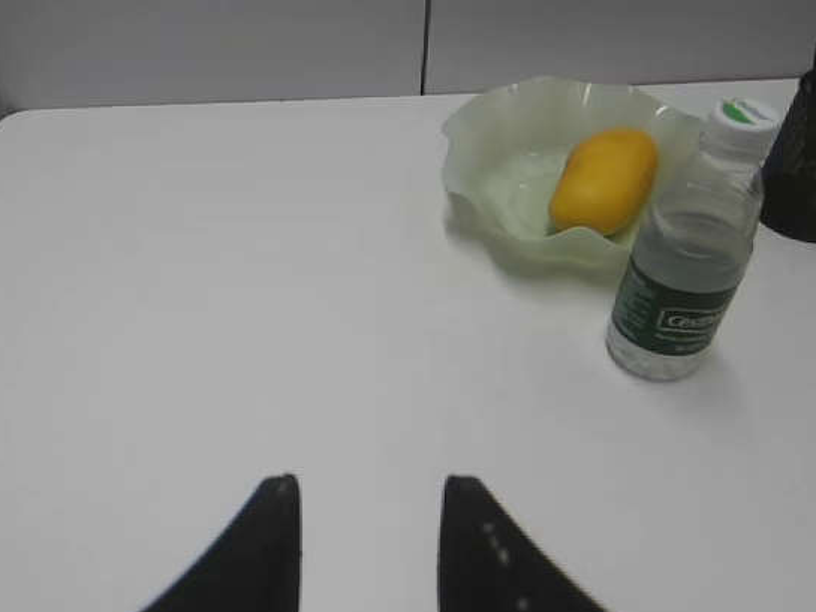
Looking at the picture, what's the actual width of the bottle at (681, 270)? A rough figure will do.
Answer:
approx. 6 cm
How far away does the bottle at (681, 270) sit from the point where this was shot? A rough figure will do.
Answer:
approx. 40 cm
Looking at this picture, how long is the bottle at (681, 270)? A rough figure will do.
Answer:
approx. 17 cm
